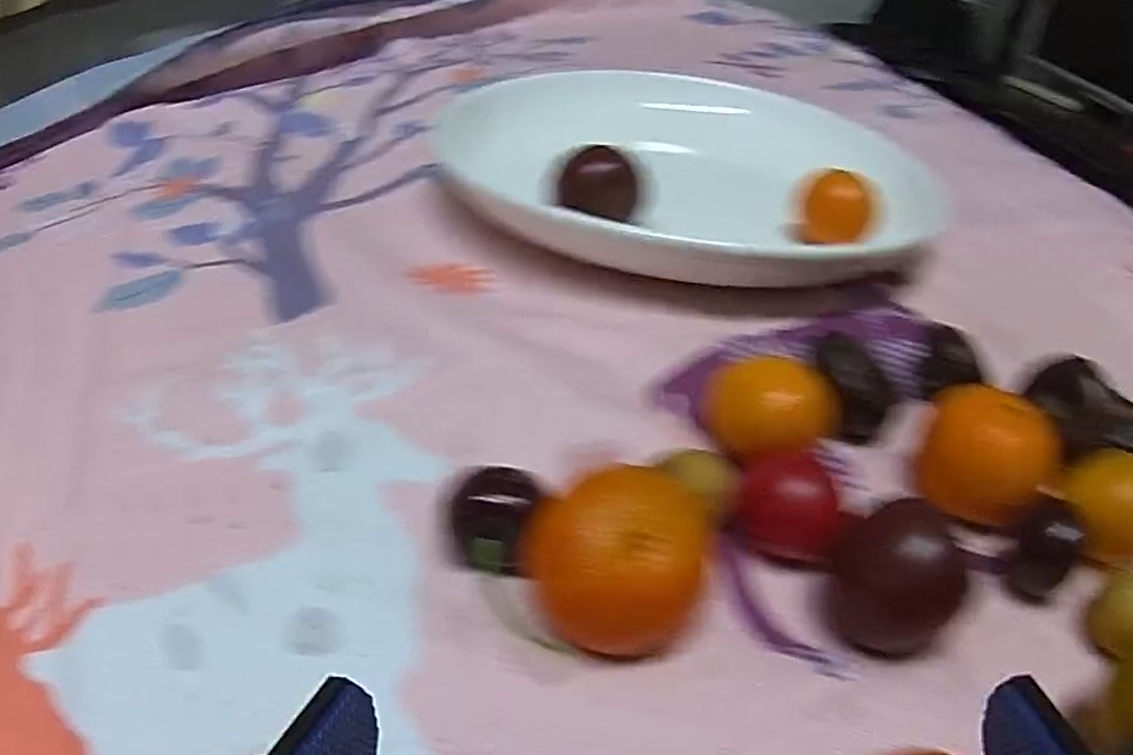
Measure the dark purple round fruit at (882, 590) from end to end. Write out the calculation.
Physical span: about 3.6 cm
Opposite edges: (831, 624), (956, 542)
Span in pixels = sqrt((956 - 831)^2 + (624 - 542)^2) = 149 px
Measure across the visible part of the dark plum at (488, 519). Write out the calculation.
Physical span: about 2.7 cm
Opposite edges: (474, 568), (504, 466)
Span in pixels = sqrt((504 - 474)^2 + (568 - 466)^2) = 106 px
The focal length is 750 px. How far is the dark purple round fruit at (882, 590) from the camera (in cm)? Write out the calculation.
Distance from the camera = focal length * physical span / span in pixels = 750 * 3.6 / 149 = 18.1 cm
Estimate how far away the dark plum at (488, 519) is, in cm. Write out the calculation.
Distance from the camera = focal length * physical span / span in pixels = 750 * 2.7 / 106 = 19.1 cm
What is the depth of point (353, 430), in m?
0.217
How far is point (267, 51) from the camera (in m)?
0.448
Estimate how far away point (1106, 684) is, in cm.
15.1
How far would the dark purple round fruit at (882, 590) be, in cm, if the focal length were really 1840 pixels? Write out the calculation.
Distance from the camera = focal length * physical span / span in pixels = 1840 * 3.6 / 149 = 44.5 cm
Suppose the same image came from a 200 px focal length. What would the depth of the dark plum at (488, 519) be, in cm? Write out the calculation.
Distance from the camera = focal length * physical span / span in pixels = 200 * 2.7 / 106 = 5.1 cm
